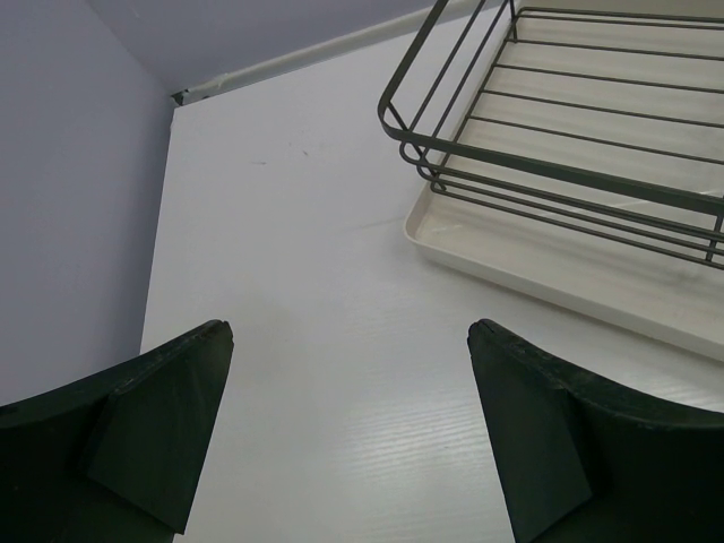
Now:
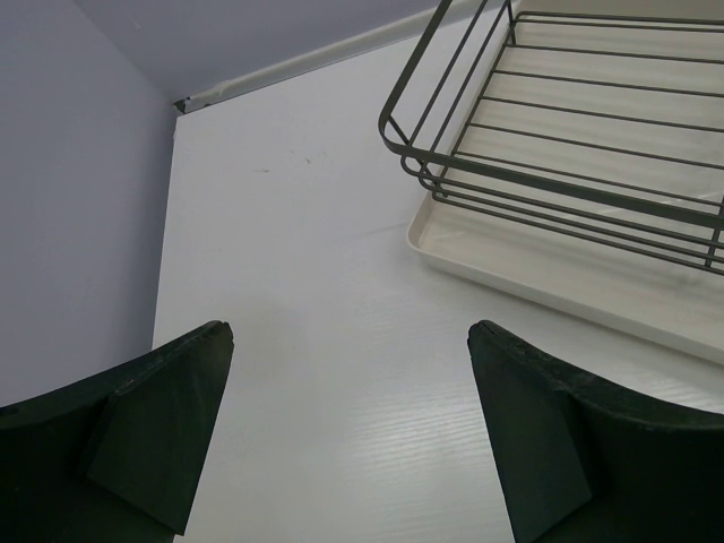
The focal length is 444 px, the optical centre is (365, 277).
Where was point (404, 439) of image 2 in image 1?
[397, 434]
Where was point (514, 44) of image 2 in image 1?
[515, 39]
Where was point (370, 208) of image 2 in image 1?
[367, 201]
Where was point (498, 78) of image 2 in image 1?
[499, 72]
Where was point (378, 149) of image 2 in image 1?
[377, 142]
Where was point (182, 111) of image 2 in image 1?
[180, 103]
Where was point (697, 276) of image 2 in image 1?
[698, 272]
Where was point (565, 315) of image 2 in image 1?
[563, 309]
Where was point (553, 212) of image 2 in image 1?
[553, 205]
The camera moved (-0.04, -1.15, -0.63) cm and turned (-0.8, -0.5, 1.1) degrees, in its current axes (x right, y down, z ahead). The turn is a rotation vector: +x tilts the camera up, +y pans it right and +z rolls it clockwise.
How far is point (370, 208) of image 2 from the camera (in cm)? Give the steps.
Match in image 1: (367, 201)
Lens distortion: small
Without the rotation = (367, 201) rotated by (0.8, 0.5, -1.1) degrees = (369, 195)
Parallax in y = 195 - 208 = -13 px
Pixels from centre = 195 - 277 = -82 px
Depth = (focal length * move down - pixels from centre * move ahead) / parallax = (444 * (-1.15) - (-82) * (-0.63)) / (-13) = (-510.6 - 51.66) / (-13) = -562.26 / (-13) = 43.3 cm
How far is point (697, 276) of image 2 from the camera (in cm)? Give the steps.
Match in image 1: (698, 272)
Lens distortion: small
Without the rotation = (698, 272) rotated by (0.8, 0.5, -1.1) degrees = (704, 259)
Parallax in y = 259 - 276 = -17 px
Pixels from centre = 259 - 277 = -18 px
Depth = (focal length * move down - pixels from centre * move ahead) / parallax = (444 * (-1.15) - (-18) * (-0.63)) / (-17) = (-510.6 - 11.34) / (-17) = -521.94 / (-17) = 30.7 cm
